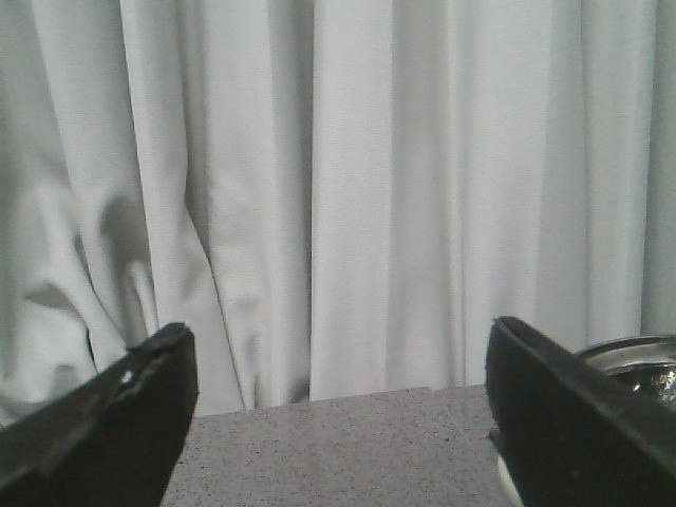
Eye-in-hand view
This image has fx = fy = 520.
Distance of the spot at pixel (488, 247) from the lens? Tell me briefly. It's roughly 0.587 meters from the lens.
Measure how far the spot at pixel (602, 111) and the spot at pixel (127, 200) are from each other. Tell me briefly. About 0.526 meters.
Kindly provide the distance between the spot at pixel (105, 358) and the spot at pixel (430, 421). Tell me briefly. approx 0.344 meters
